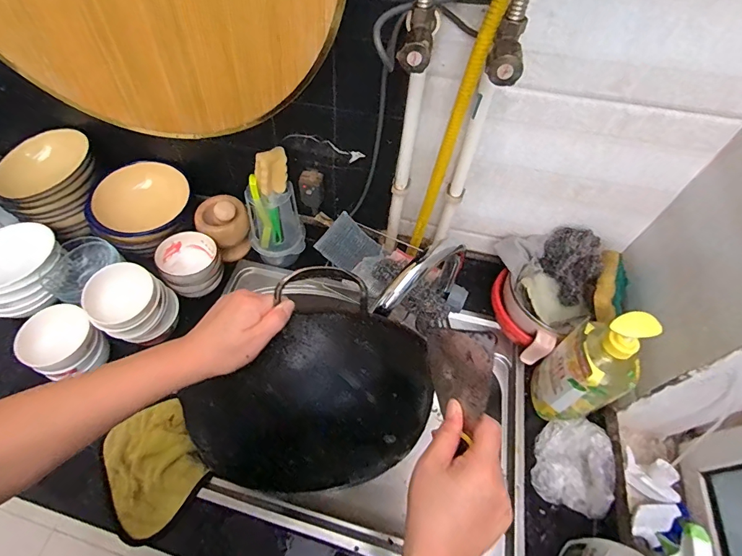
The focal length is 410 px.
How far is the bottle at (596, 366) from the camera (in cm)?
57.7
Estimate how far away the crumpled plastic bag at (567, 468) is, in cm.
60.9
